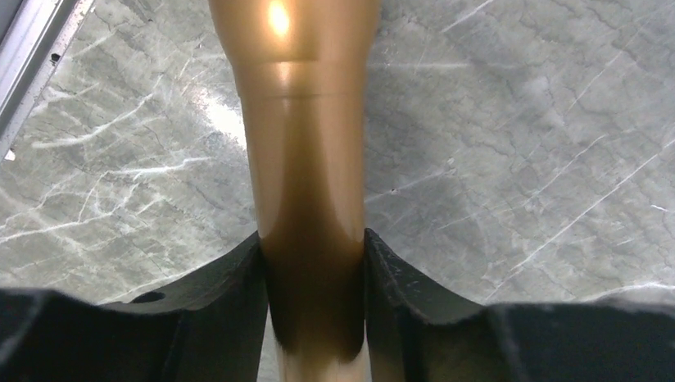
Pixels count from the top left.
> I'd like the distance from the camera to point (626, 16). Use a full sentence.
Seen from the camera, point (626, 16) lies at a depth of 4.7 in.
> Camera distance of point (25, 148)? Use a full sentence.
The photo places point (25, 148) at a depth of 5.4 in.
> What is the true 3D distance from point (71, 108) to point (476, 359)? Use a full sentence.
The distance from point (71, 108) to point (476, 359) is 6.1 in.
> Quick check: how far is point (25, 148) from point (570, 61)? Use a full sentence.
Measured in 3D, the distance from point (25, 148) to point (570, 61) is 8.2 in.
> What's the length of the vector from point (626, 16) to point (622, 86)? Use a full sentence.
As the crow flies, point (626, 16) to point (622, 86) is 0.9 in.
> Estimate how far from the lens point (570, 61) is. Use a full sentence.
Point (570, 61) has a depth from the camera of 4.9 in.
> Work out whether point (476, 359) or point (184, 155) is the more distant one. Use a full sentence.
Looking at point (476, 359) and point (184, 155), the one further back is point (184, 155).
